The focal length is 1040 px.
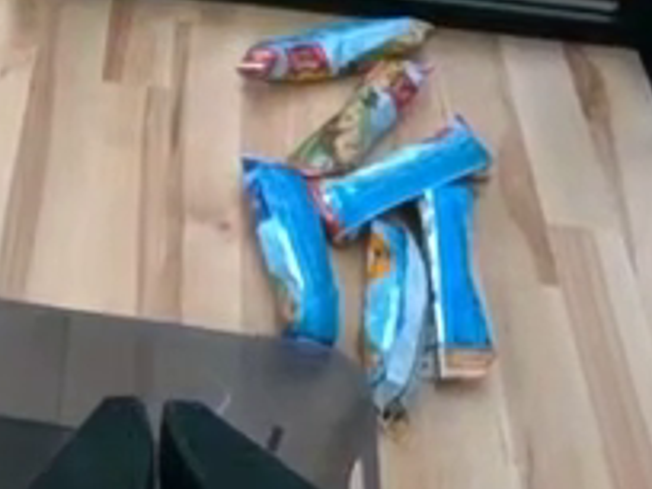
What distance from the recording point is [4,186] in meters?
0.562

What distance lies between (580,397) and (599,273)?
0.089m

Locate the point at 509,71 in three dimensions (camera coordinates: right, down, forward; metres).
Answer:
(0.114, -0.113, 0.730)

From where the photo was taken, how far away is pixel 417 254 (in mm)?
578

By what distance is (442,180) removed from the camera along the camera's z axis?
2.017 feet

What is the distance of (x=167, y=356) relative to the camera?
44.7cm

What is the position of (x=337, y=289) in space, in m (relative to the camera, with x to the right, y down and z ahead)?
(0.003, 0.023, 0.557)

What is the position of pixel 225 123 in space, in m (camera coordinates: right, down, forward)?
(-0.062, -0.074, 0.637)

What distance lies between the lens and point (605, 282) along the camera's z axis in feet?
2.051

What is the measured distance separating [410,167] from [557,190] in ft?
0.340

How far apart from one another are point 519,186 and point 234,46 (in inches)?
7.74

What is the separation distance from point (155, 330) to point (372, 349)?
13.8 cm

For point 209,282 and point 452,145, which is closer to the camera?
point 209,282

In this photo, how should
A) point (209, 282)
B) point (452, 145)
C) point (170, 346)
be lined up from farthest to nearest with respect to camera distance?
point (452, 145) → point (209, 282) → point (170, 346)

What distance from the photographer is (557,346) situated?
58.6cm

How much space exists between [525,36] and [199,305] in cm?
33.7

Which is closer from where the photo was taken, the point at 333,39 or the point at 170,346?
the point at 170,346

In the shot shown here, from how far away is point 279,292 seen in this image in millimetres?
554

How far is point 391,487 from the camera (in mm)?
503

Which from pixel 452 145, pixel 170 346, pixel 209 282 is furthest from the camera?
pixel 452 145

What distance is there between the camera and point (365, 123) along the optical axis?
63.9 cm

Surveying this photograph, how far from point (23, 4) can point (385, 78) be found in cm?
23.8
